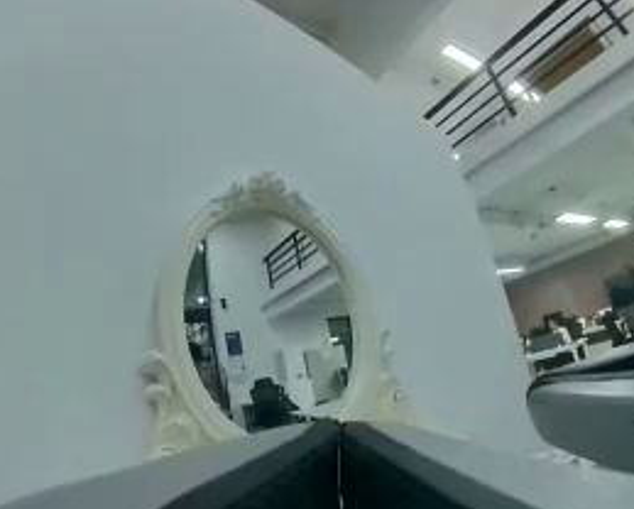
> Now find how far the surface at (488,395) is from the surface at (294,123). Report lengths in centimetres. No need to be exact.
114 cm
> Is the surface at (175,258) or is the surface at (483,397) the farther one from the camera?
the surface at (483,397)
> What's the camera depth reading for the surface at (414,23)? Report lengths in centimetres. No need to be exact.
450 cm
> camera to the surface at (294,123) distance pls
Report lengths in centimetres. No need to be exact.
119 cm
> Which of the surface at (488,395) or the surface at (385,152) is the shorter distance from the camera?
the surface at (488,395)
> What's the straight distance from the surface at (414,23) over to the surface at (385,152)? Report lengths in centimetres. No need to be exact.
434 cm
> Looking at this photo, what's the depth of the surface at (444,294)? Report lengths in centimetres. No need to be exact.
123 cm
